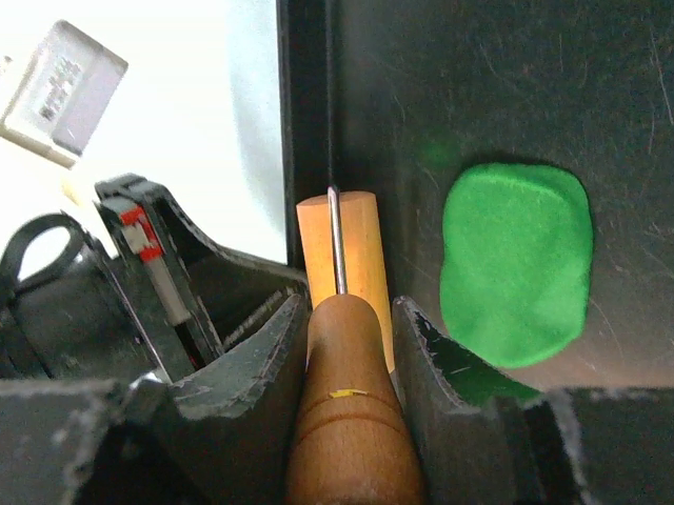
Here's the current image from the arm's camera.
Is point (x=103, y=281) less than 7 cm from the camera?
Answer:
no
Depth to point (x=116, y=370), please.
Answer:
around 17.0 cm
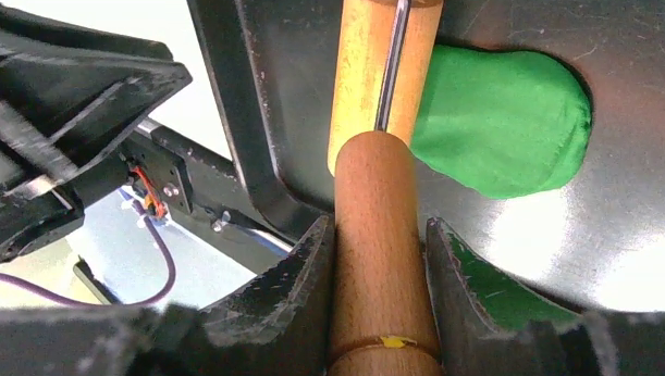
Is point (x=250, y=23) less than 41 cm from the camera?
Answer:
yes
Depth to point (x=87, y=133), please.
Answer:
around 26.0 cm
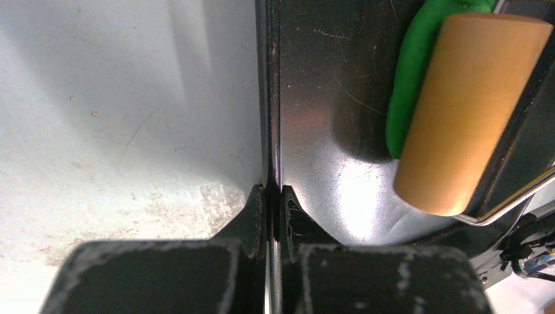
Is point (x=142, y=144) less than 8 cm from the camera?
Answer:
no
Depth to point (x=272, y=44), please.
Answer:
around 11.3 cm
